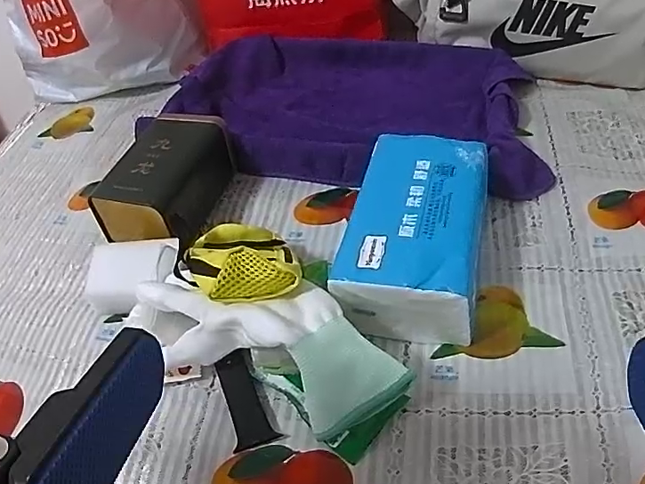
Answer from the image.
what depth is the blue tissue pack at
34.2 centimetres.
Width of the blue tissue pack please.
8.9 centimetres.
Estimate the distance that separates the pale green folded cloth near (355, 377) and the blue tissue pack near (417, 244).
9.3 centimetres.
